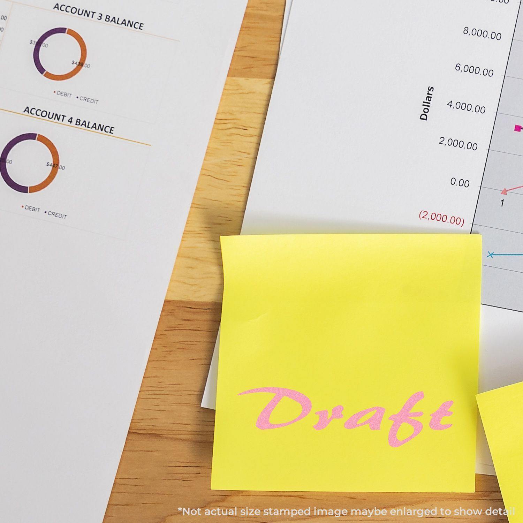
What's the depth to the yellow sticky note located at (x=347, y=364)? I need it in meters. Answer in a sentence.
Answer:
The z-distance from the camera to the yellow sticky note located at (x=347, y=364) is 0.210m.
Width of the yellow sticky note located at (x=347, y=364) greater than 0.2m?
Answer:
no
